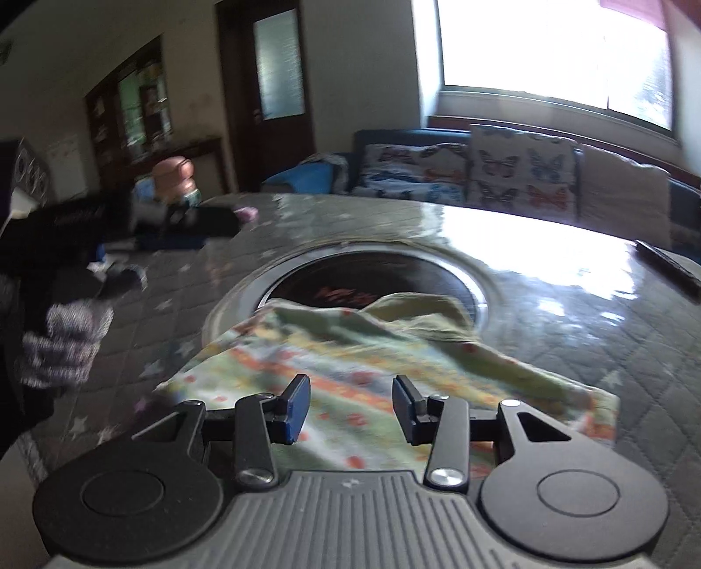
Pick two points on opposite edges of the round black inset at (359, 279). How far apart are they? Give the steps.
True span ~ 21.7 cm
Opposite edges: (289, 274), (468, 289)
Span in the image = sqrt((468 - 289)**2 + (289 - 274)**2) = 180 px
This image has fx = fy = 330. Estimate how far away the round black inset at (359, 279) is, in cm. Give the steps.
Depth = focal length * true span / span in the image = 330 * 21.7 / 180 = 39.8 cm
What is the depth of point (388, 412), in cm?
19.5
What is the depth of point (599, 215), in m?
1.301
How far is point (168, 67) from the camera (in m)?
2.206
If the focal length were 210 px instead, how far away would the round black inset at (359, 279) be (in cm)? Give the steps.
Depth = focal length * true span / span in the image = 210 * 21.7 / 180 = 25.3 cm
